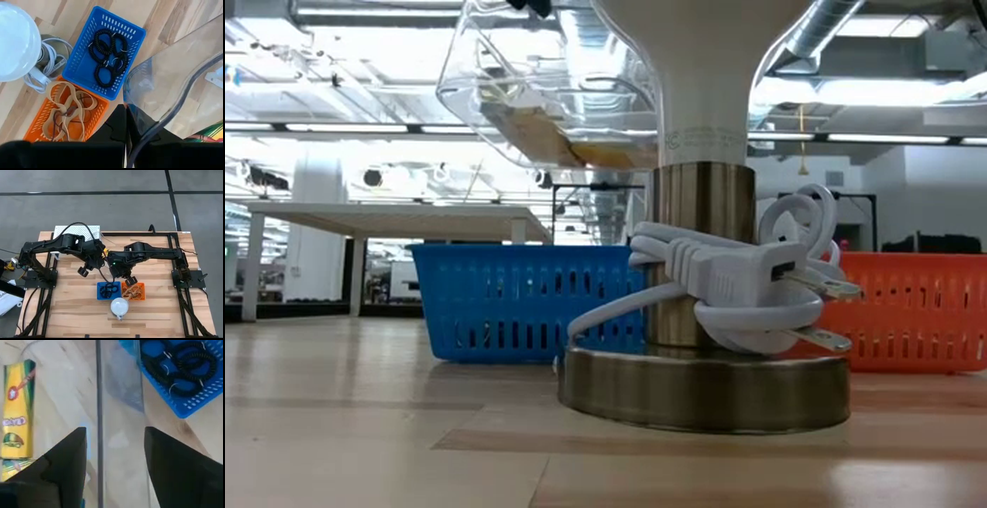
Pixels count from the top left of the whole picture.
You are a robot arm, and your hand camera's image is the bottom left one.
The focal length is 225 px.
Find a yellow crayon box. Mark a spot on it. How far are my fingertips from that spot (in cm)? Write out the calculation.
Where the fingertips would meet: at (118, 437), depth ~ 11.0 cm
Yellow crayon box: at (17, 409), depth ~ 22.4 cm
Forward = object depth - fingertip depth = 22.4 - 11.0 = 11.4 cm
Right of the fingertips ~ -9.0 cm
Down from the fingertips ~ -0.7 cm
Straight-line distance = sqrt(forward**2 + right**2 + down**2) = sqrt(11.4**2 + (-9.0)**2 + (-0.7)**2) = 14.5 cm
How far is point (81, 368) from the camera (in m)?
0.409
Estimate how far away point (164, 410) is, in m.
0.368
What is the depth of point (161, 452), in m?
0.085
